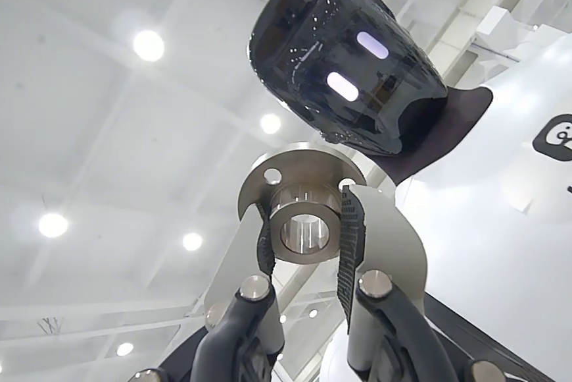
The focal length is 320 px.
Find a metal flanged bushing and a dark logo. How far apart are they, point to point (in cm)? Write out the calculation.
Metal flanged bushing: pixel (294, 184), depth ≈ 13.1 cm
Dark logo: pixel (565, 128), depth ≈ 18.8 cm
Difference in the image plane ≈ 16.9 cm
Depth difference = 18.8 − 13.1 = 5.7 cm
Straight-line distance = √(difference in the image plane² + depth difference²) = √(16.9² + 5.7²) = 17.8 cm
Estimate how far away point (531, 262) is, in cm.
19.3
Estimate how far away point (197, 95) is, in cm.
351.3
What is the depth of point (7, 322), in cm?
348.1
